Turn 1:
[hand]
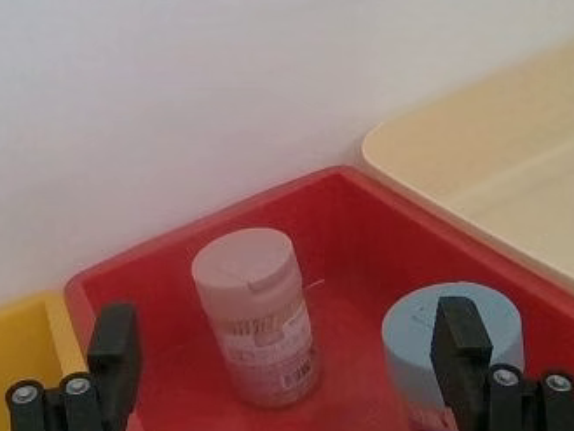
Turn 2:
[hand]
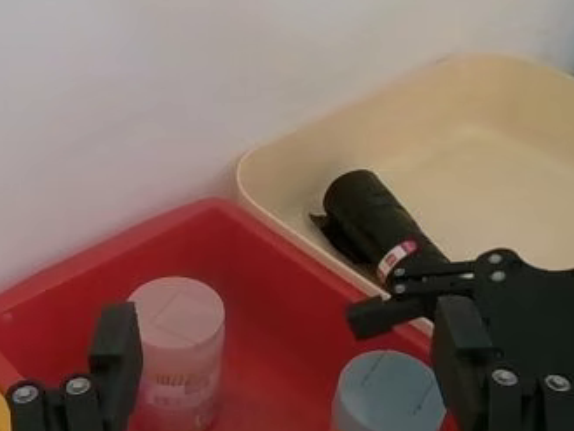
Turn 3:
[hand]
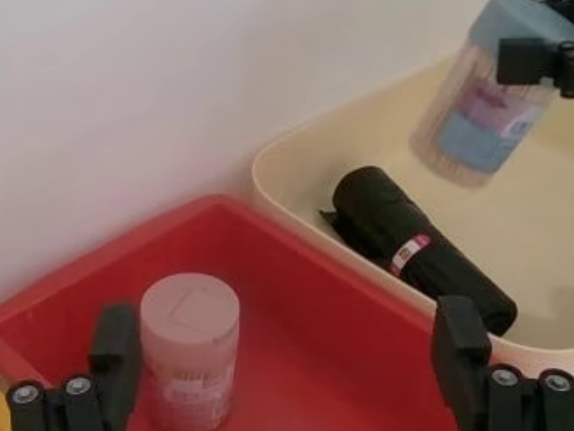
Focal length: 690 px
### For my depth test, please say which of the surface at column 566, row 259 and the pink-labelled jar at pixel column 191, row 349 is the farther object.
The surface at column 566, row 259

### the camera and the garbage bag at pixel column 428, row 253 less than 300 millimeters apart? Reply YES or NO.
NO

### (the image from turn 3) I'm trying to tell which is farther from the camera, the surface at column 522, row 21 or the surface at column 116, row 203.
The surface at column 116, row 203

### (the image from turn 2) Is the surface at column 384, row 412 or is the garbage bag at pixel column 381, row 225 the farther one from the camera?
The garbage bag at pixel column 381, row 225

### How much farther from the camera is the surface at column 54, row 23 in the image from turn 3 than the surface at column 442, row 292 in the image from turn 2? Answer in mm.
49 millimeters

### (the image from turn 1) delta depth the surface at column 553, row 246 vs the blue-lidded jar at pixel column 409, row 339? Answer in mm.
Around 199 millimeters

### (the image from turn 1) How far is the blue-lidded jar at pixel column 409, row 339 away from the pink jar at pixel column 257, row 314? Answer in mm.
Around 88 millimeters

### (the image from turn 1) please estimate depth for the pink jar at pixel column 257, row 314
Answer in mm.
Around 320 millimeters

